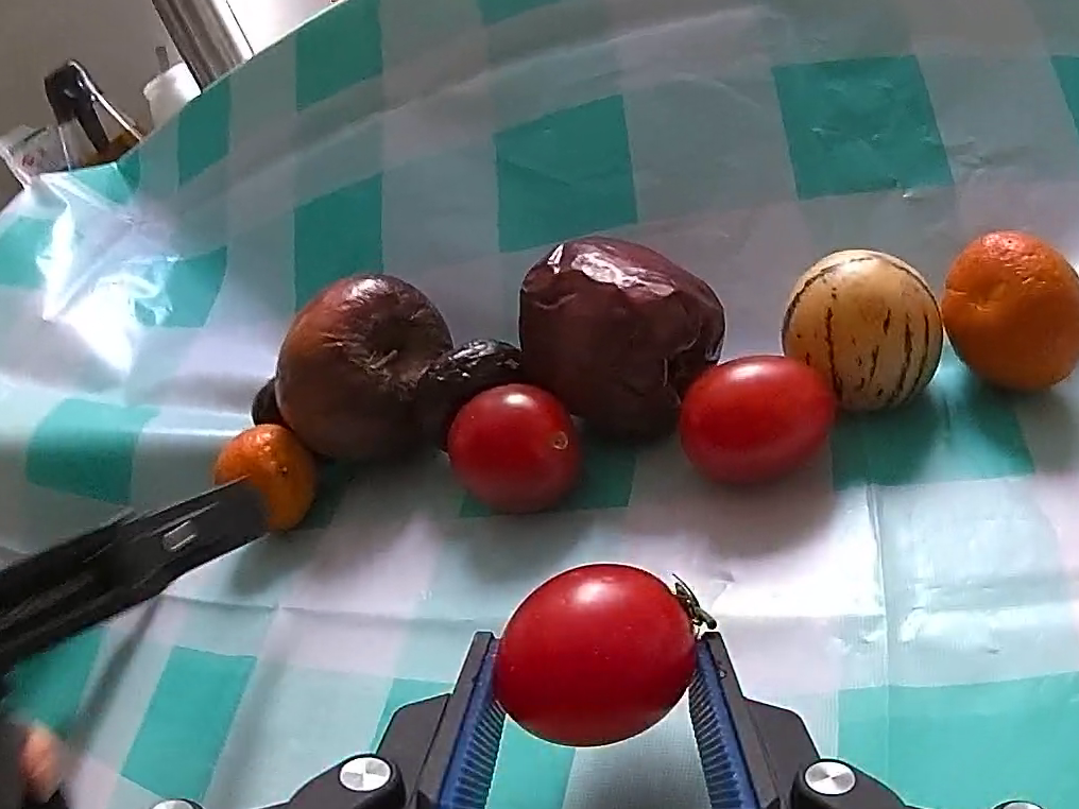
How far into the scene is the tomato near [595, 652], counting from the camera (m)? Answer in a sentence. Looking through the camera, the tomato near [595, 652] is about 0.101 meters away.
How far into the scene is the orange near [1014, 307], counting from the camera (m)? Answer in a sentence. Looking through the camera, the orange near [1014, 307] is about 0.139 meters away.
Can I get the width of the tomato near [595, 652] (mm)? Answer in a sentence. The tomato near [595, 652] is approximately 33 millimeters in width.
